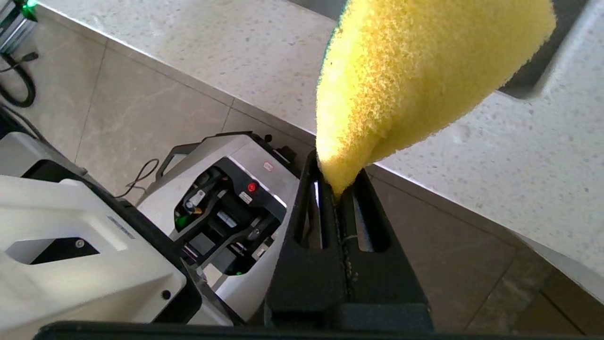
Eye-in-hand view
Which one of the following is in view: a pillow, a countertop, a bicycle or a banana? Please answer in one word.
Countertop
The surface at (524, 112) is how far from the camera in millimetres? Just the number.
261
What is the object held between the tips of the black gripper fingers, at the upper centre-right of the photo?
A yellow sponge
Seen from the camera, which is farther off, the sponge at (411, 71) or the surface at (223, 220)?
surface at (223, 220)
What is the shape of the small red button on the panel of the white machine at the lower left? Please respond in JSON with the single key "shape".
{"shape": "round"}
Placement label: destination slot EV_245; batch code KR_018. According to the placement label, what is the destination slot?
EV_245
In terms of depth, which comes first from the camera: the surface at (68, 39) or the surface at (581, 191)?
surface at (581, 191)
